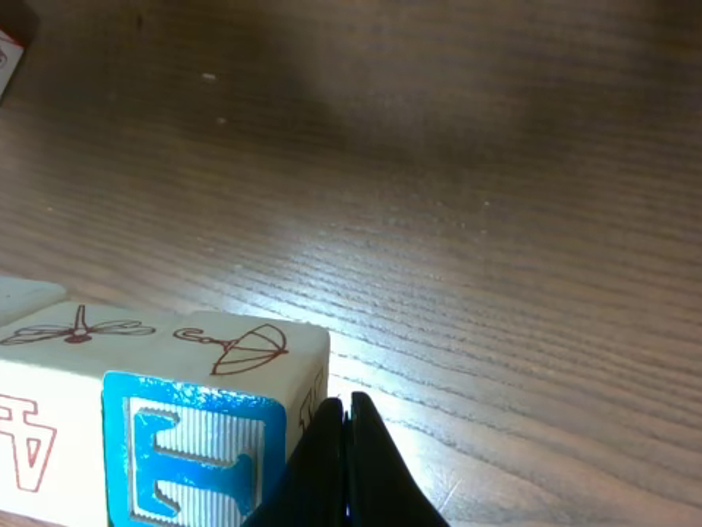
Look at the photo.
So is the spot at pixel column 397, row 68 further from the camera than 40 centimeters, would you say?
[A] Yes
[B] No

B

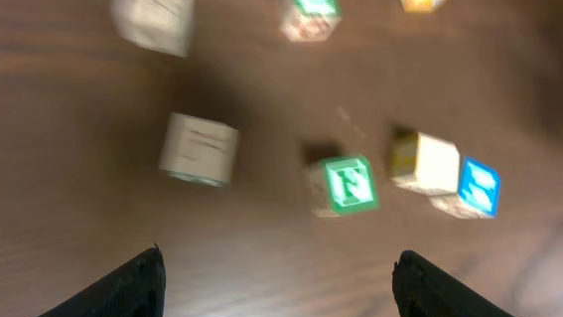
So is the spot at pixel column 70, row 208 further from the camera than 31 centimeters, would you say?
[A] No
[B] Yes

A

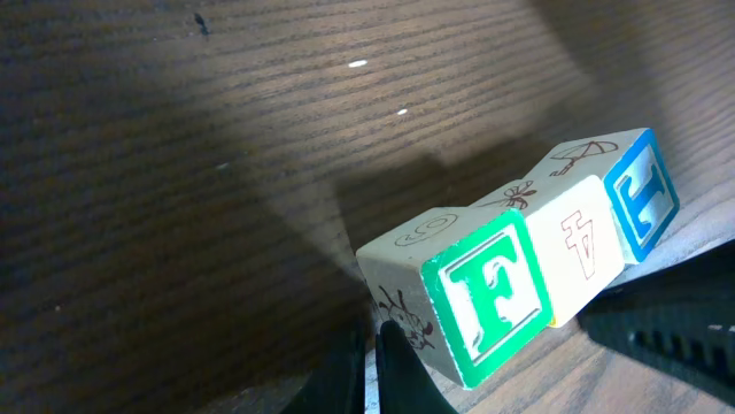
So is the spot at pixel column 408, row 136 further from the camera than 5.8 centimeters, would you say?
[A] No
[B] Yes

B

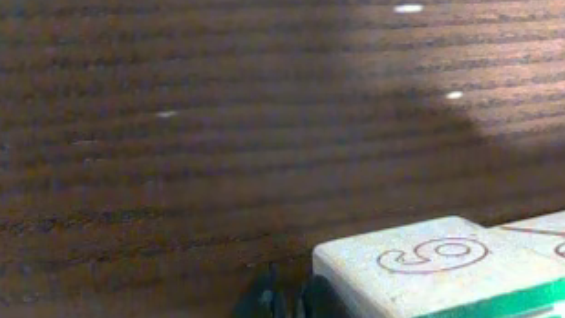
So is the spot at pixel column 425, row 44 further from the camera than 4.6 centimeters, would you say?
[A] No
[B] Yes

B

